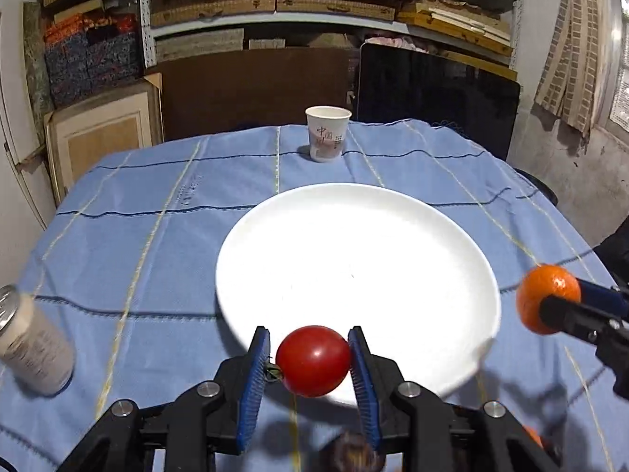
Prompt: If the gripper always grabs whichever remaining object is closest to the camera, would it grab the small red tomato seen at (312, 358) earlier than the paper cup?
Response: yes

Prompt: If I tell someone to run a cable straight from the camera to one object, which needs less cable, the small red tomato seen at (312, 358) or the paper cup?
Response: the small red tomato

